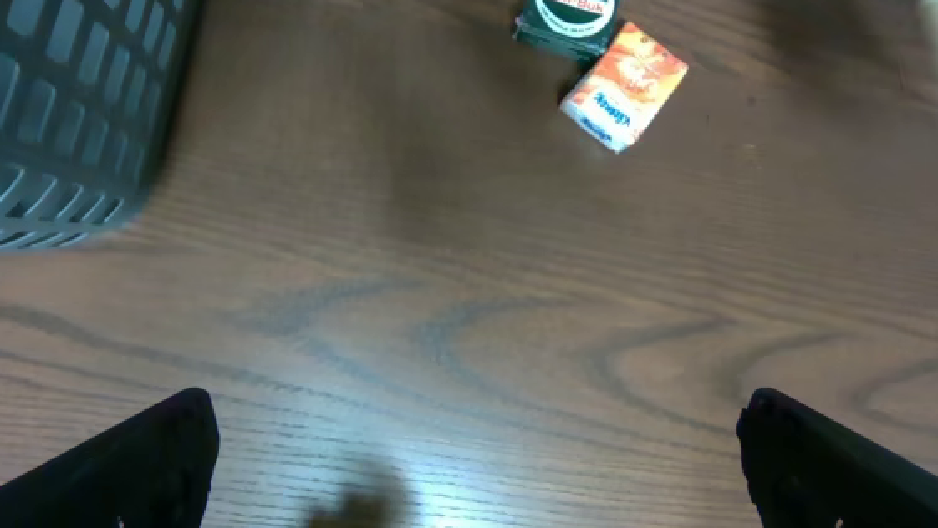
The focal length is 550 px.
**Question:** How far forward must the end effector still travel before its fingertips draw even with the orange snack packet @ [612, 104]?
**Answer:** Roughly 28.3 cm.

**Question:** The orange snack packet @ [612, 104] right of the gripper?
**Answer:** Yes.

